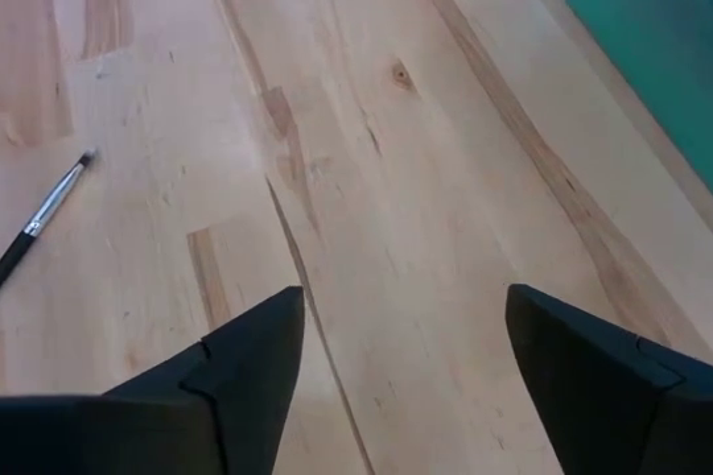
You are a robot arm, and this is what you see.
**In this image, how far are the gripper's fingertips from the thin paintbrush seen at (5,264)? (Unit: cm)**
20.1

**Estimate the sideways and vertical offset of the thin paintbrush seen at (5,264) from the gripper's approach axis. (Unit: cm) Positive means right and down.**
-18.1, 2.7

